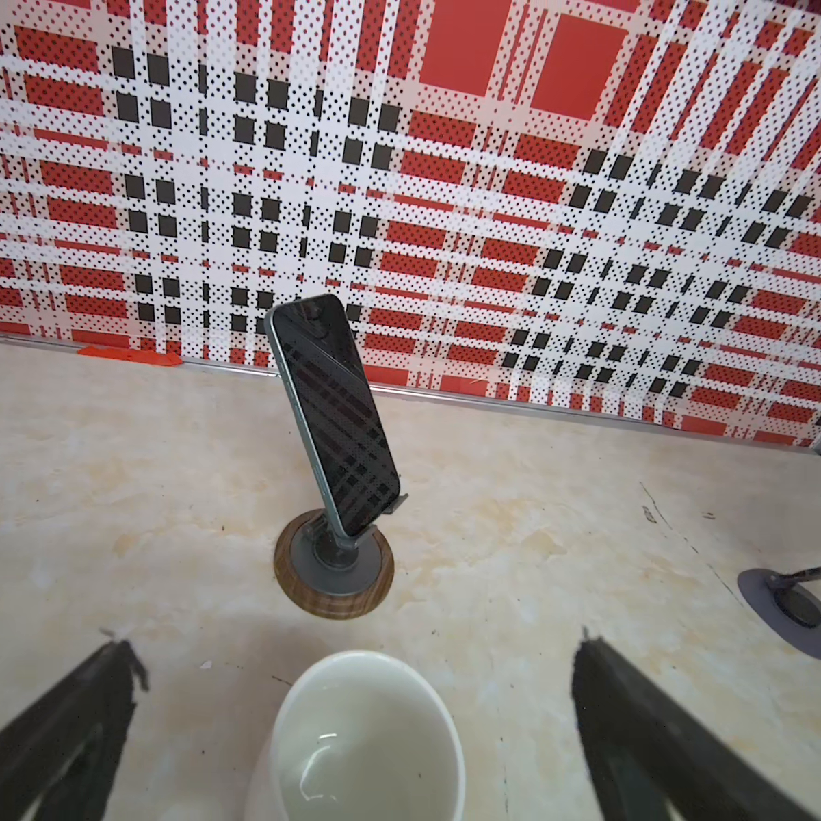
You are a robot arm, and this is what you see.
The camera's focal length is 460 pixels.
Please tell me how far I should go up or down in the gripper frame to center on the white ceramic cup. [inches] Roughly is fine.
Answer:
down: 7 inches
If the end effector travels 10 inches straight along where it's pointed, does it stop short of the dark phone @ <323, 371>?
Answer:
nope
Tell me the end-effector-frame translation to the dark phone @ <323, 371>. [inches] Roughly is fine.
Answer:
left: 1 inch / down: 1 inch / forward: 8 inches
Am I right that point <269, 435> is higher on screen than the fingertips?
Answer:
yep
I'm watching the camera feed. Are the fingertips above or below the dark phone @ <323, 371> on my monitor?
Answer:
below
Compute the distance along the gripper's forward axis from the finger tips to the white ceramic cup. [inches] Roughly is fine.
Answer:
3 inches
